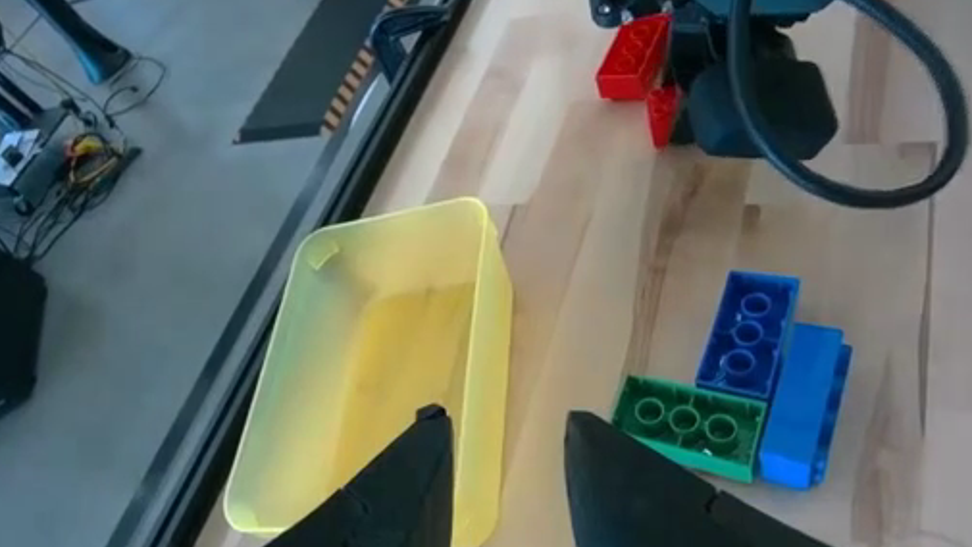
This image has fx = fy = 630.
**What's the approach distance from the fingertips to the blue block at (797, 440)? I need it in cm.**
12.2

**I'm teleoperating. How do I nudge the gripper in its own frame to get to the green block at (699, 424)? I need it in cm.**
right: 9.8, then down: 7.9, then forward: 14.9

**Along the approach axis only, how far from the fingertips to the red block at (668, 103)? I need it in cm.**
31.2

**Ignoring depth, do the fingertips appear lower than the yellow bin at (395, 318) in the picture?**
Yes

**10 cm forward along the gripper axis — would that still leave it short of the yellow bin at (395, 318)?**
Yes

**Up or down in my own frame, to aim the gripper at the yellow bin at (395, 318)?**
down

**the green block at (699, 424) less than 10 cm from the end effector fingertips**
No

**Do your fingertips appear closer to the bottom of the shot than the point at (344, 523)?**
No

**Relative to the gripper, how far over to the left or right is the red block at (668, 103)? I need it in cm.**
right: 12.1

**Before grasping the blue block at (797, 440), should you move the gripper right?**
Yes

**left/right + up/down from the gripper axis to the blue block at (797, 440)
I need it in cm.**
right: 12.7, then down: 7.2

